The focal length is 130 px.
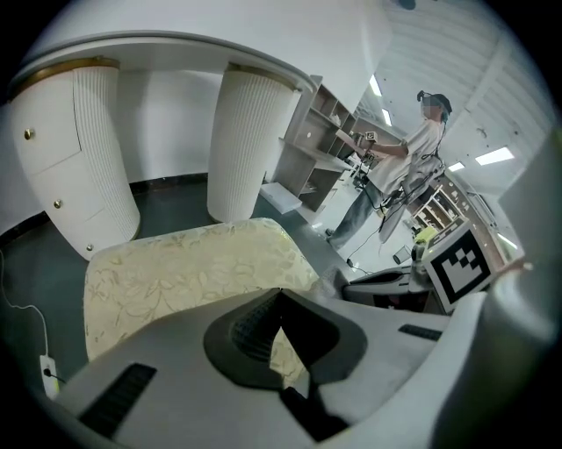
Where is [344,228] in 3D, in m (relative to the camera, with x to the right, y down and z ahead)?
(0.647, 0.046, 1.255)

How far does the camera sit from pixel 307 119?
105.9 centimetres

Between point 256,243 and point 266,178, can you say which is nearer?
point 256,243

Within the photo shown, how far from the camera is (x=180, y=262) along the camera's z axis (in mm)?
139

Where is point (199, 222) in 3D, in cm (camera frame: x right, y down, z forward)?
(-45.9, -0.9, 69.1)

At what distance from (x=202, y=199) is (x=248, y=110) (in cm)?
64.9

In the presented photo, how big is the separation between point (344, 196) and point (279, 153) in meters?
2.32

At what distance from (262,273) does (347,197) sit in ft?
10.88

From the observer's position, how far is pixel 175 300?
0.354 ft

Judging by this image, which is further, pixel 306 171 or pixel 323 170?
pixel 323 170

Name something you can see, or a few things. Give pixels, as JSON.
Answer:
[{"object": "person", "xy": [413, 150]}]

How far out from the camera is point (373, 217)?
281.6 cm

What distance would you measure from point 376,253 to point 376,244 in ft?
0.81

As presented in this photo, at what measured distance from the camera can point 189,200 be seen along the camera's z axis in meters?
0.76

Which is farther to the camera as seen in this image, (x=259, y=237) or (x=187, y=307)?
(x=259, y=237)

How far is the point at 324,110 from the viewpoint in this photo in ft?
3.41

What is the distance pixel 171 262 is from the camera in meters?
0.13

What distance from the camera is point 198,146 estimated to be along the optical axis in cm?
71.8
